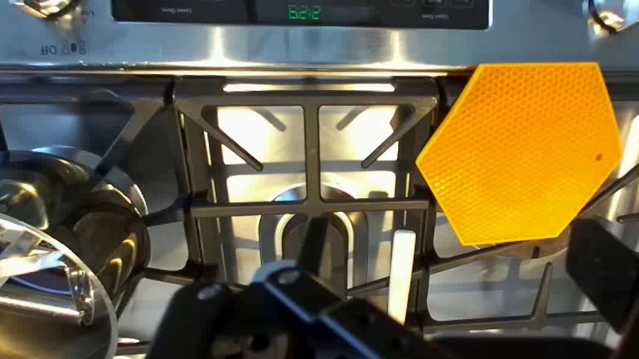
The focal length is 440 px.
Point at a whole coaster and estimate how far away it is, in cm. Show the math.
Position in the image: (523, 153)
Edge pixels: (415, 161), (621, 142)
Apparent size = √((621 - 415)² + (161 - 142)²) = 207 px
Physical size ≈ 18.3 cm
Depth = focal length × physical size / apparent size = 440 × 18.3 / 207 = 38.9 cm
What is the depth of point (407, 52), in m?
0.359
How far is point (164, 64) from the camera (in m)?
0.340
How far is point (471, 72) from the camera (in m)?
0.373
